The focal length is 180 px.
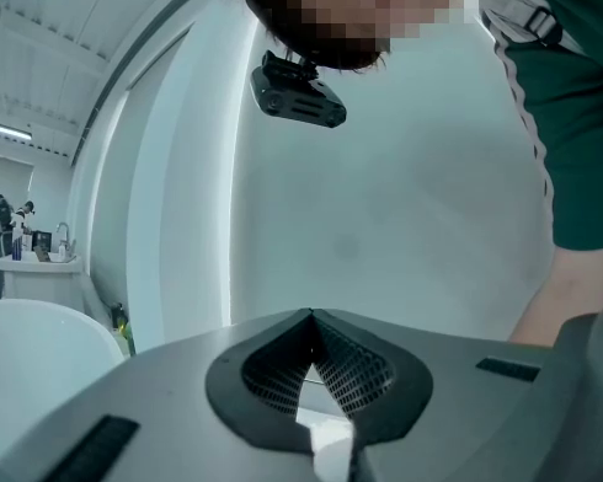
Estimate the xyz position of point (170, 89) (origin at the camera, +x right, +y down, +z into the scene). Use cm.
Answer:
(-38.0, -41.8, 36.2)

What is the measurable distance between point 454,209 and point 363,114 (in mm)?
259

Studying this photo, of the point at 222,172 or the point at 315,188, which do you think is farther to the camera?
the point at 222,172

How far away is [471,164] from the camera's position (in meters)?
0.240

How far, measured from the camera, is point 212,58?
1.183 ft

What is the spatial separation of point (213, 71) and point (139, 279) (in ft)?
1.895

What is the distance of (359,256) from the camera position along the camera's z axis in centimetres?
33.0

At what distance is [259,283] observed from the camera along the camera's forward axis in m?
0.419

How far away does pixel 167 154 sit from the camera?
0.326 metres

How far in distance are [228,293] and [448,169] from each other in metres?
0.552

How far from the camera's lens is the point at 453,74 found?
0.765 ft

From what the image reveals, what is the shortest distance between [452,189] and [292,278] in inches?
13.71

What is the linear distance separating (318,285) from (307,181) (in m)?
0.215

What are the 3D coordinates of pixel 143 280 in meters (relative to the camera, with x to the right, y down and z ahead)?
(-0.339, 0.093, 0.333)

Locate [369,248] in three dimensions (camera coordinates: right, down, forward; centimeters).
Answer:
(12.2, 1.6, 32.2)

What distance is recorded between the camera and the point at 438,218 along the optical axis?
27.1 cm

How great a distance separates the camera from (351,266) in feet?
1.102

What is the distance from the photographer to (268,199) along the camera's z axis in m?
0.412

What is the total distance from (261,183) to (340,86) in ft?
0.991

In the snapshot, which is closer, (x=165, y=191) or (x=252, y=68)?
(x=165, y=191)

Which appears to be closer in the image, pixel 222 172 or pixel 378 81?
pixel 378 81
